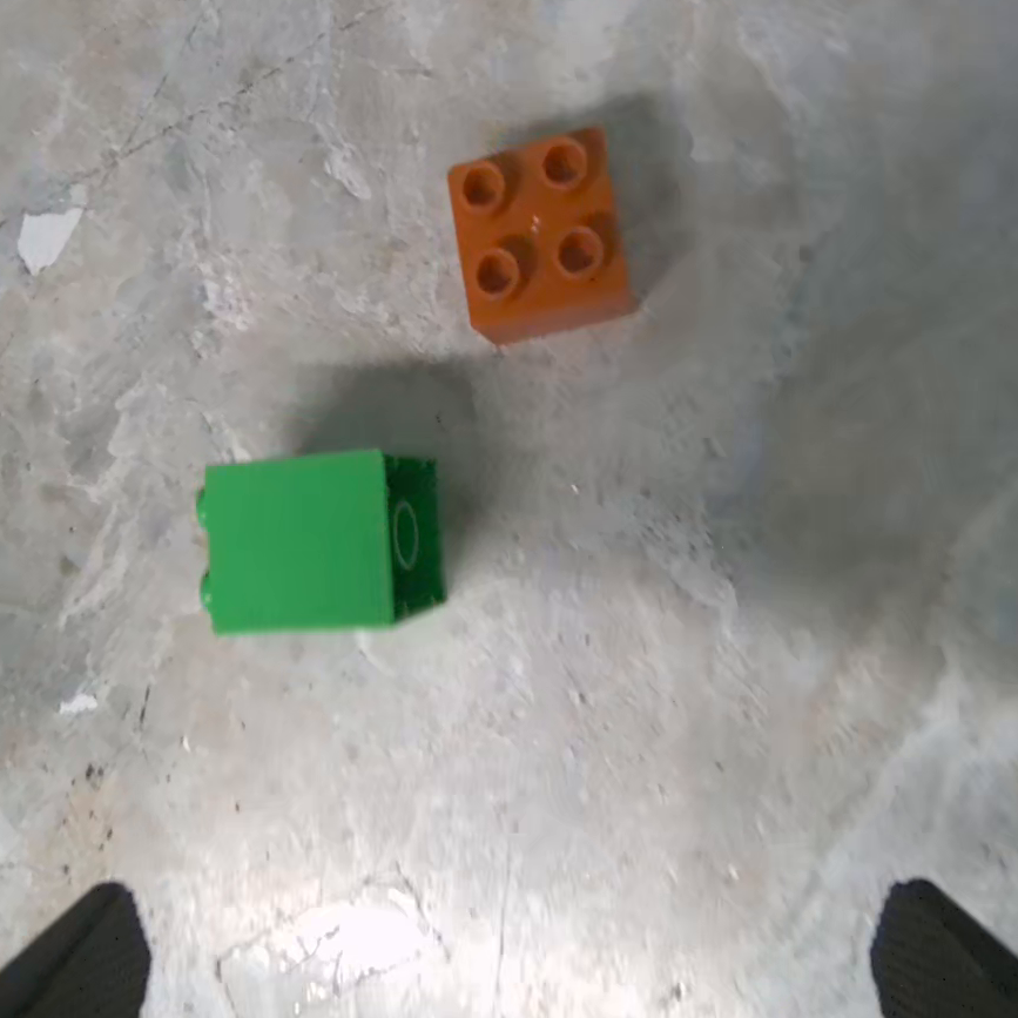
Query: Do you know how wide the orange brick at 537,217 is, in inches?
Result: It's about 1.2in across.
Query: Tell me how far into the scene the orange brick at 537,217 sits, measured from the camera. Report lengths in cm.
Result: It's about 15.7cm away.
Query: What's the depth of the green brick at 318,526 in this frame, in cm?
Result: The camera is 15.3cm from the green brick at 318,526.
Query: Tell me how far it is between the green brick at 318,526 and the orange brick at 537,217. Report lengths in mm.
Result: Estimated: 71mm.
